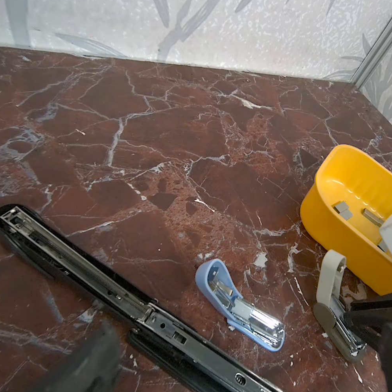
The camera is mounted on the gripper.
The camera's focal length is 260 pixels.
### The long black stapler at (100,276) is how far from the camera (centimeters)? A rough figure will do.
Around 24cm.

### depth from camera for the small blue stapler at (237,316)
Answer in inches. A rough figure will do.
Around 10in.

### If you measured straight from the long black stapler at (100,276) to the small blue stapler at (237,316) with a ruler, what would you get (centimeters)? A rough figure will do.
Around 12cm.

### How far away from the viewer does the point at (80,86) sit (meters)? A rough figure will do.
Around 0.40m.

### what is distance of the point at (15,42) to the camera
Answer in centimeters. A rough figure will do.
Around 44cm.

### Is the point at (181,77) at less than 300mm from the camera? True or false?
False.

